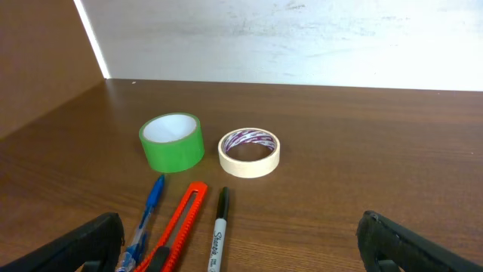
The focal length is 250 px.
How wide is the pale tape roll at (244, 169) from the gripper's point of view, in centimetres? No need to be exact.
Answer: 8 centimetres.
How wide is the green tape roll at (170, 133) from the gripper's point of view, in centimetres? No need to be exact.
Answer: 8 centimetres.
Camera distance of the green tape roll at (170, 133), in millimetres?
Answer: 393 millimetres.
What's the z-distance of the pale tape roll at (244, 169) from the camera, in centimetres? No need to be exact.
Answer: 33 centimetres.
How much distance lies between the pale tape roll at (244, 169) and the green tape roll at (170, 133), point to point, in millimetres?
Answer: 143 millimetres.
